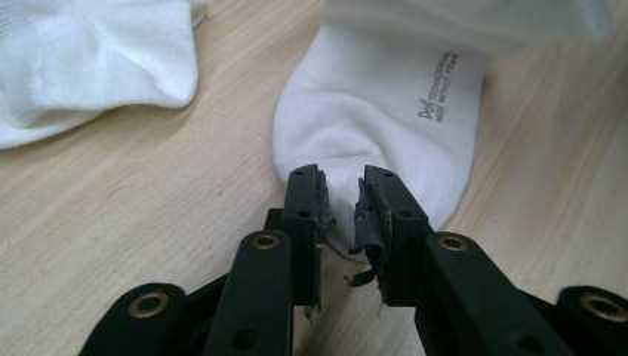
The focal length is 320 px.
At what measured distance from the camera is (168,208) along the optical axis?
0.363 ft

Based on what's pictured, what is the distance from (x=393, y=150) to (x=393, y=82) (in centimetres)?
3.9

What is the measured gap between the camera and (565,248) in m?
0.117

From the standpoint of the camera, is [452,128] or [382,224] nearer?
[382,224]

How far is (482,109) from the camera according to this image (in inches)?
5.69

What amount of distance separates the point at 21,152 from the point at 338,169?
0.375 ft

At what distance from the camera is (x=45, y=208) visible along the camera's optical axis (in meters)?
0.107

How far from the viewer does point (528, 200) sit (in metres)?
0.125

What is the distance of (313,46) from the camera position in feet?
0.483

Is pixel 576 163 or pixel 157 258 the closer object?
pixel 157 258

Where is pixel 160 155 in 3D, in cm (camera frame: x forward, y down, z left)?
(12.0, -0.9, 5.7)

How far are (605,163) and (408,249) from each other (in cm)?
12.6

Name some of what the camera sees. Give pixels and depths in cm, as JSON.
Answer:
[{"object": "white sock", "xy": [384, 95], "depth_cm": 13.0}]

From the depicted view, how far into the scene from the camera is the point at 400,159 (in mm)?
111

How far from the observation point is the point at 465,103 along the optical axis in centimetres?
14.0

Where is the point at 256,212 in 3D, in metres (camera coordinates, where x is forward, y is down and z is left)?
(0.113, 0.012, 0.020)

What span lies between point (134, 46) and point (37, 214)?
0.072 metres

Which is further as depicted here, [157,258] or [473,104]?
[473,104]
